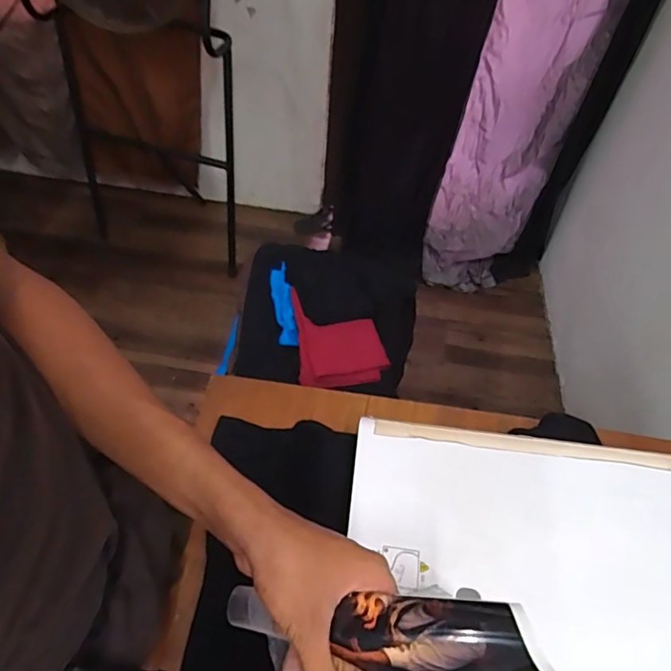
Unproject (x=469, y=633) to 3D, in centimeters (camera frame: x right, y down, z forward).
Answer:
(7.8, 17.4, 30.5)

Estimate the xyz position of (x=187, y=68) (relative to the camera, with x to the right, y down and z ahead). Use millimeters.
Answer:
(-457, -824, 1639)

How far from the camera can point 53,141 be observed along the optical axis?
76.79 inches

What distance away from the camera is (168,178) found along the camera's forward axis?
2016 millimetres

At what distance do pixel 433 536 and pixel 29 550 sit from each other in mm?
371

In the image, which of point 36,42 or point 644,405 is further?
point 644,405

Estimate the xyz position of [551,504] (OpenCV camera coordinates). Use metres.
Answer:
(0.226, 0.177, 0.552)

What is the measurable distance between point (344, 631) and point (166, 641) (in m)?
0.371

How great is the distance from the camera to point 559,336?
7.308 ft

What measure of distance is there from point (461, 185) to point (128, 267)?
130.2 cm

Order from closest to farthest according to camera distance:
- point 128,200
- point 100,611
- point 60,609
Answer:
point 60,609 → point 100,611 → point 128,200

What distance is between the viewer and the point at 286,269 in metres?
1.235

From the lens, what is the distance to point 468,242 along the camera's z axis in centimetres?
215.5

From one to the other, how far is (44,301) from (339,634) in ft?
1.000

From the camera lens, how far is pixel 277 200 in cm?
223.3

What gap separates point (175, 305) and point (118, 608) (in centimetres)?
161.9

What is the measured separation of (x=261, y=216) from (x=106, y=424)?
77.20 inches

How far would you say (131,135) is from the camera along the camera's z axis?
1815 millimetres

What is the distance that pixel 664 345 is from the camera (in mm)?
1962

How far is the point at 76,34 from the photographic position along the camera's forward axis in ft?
5.119

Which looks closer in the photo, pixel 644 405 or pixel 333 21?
pixel 333 21

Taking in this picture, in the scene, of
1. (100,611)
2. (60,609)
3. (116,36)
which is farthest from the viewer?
(116,36)

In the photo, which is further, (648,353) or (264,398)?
(648,353)
